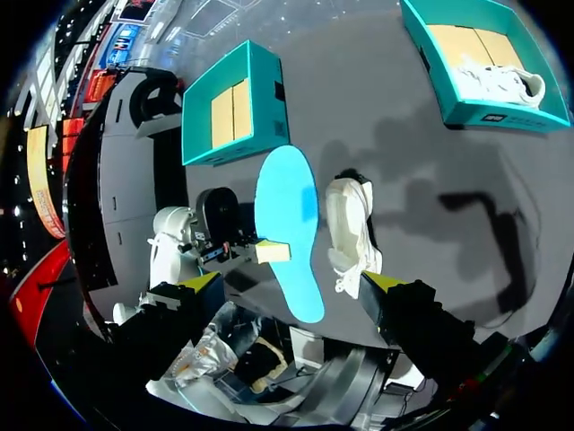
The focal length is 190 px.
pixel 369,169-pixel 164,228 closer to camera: pixel 164,228
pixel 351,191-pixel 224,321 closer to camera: pixel 351,191
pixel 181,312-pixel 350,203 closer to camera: pixel 181,312
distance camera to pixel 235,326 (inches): 49.0
